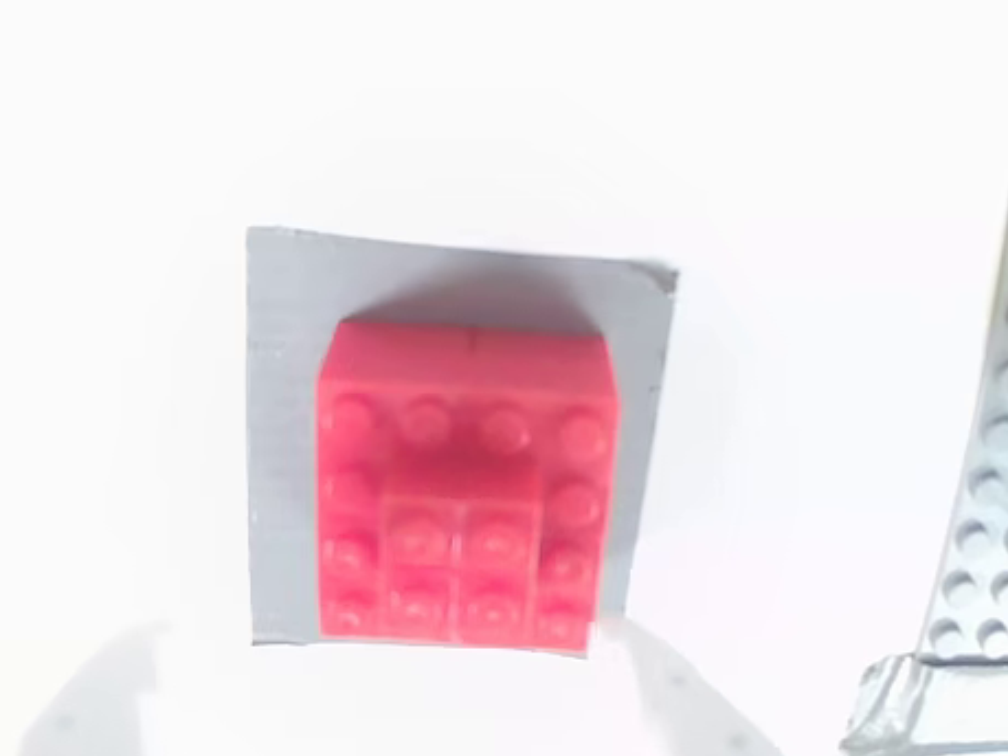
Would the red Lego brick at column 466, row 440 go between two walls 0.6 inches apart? no
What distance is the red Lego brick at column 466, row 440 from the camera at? 126 millimeters
